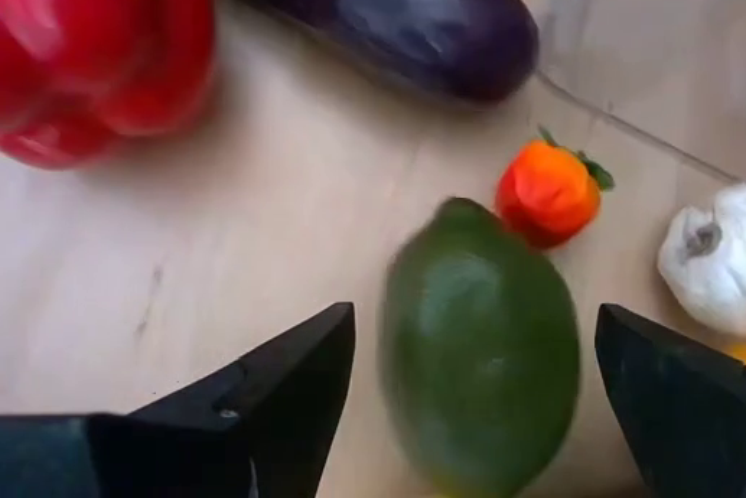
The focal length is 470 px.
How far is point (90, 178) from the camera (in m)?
0.142
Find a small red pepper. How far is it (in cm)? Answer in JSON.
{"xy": [553, 181], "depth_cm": 13.2}
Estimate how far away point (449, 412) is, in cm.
10.2
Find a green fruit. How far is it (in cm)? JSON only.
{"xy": [479, 354], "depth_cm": 10.2}
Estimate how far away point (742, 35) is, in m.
0.184
